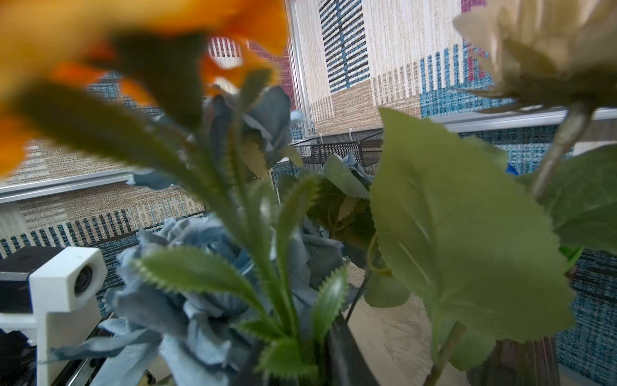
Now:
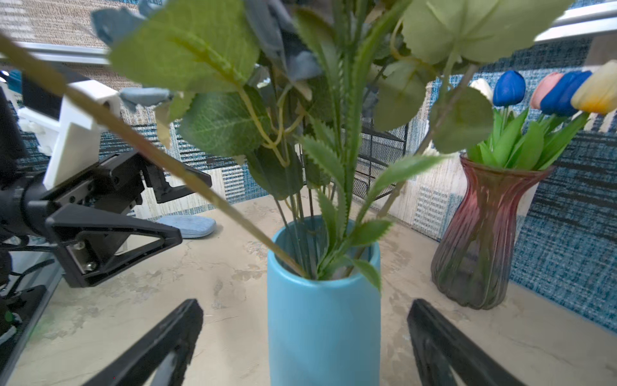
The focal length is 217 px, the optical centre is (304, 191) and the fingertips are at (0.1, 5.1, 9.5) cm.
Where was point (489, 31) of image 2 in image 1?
[471, 303]
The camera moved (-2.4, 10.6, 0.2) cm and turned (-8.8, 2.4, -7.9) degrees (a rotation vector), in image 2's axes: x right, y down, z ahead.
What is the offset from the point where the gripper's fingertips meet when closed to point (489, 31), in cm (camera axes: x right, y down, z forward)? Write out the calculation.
Match in image 1: (471, 303)
Lens distortion: small
Without the rotation = (471, 303) rotated by (8.8, -2.4, 7.9) degrees = (433, 280)
Disparity in y = 280 - 31 = 249 px
Pixels from centre = 280 - 191 = 89 px
Depth = (focal length · move down - pixels from centre · move ahead) / disparity = (217 · 10.6 - 89 · 0.2) / 249 = (2300.2 - 17.8) / 249 = 2282.4 / 249 = 9.2 cm
Right of the camera ≈ 7.8 cm
Down from the camera ≈ -6.3 cm
Offset = (right, down, depth) - fingertips = (7.8, -6.3, 9.2) - (0.1, 5.1, 9.5) = (7.7, -11.4, -0.3) cm
Would the fingertips close on that exact spot? no
